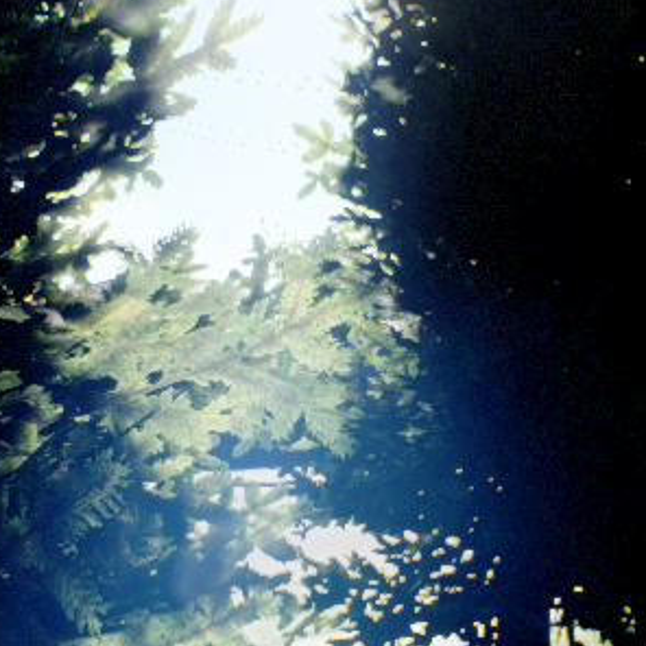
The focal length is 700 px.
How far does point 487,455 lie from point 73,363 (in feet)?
11.4

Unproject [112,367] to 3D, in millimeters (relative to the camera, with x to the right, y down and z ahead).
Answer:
(-795, 173, 2559)

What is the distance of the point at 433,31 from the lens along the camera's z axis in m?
6.04

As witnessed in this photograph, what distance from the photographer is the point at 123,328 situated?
235 centimetres

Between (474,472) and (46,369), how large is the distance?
335 cm

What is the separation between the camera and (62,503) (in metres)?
1.27

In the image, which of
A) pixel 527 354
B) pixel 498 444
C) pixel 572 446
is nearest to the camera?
pixel 527 354

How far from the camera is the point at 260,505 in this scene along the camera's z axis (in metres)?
3.34

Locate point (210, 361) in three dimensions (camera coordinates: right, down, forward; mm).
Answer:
(-411, 144, 2490)

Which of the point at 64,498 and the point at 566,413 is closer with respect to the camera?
the point at 64,498

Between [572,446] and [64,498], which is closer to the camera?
[64,498]

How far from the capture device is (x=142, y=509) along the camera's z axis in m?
2.47

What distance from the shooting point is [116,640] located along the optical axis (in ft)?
8.14

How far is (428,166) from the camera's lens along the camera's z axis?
5.22m

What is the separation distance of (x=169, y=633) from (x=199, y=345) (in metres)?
1.07

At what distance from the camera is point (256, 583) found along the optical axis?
340cm

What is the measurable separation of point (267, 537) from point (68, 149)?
7.18ft

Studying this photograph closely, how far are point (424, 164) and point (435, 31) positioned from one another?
4.61ft

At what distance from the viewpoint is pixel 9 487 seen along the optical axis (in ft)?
4.97

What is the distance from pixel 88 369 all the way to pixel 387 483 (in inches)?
146

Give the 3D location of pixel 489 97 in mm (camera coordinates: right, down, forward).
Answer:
(1257, -1706, 5679)

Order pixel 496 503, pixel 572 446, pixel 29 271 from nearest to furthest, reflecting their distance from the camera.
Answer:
pixel 29 271 → pixel 572 446 → pixel 496 503

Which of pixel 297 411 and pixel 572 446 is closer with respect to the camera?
pixel 297 411
